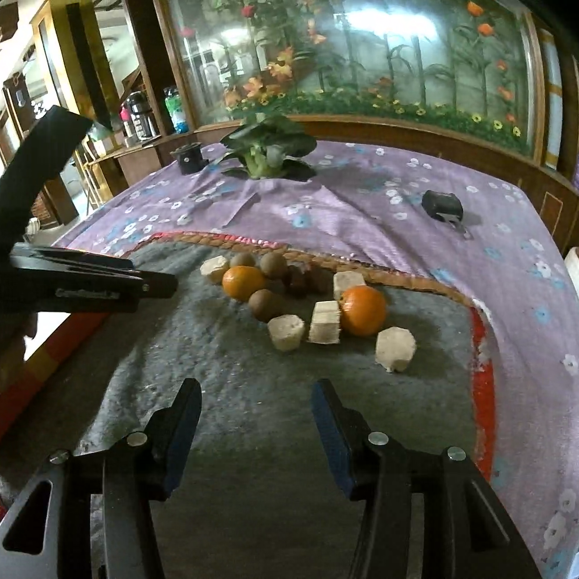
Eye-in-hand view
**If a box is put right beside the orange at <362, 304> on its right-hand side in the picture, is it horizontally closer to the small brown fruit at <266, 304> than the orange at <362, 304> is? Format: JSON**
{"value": "no"}

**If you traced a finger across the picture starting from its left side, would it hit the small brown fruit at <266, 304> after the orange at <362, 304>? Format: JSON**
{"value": "no"}

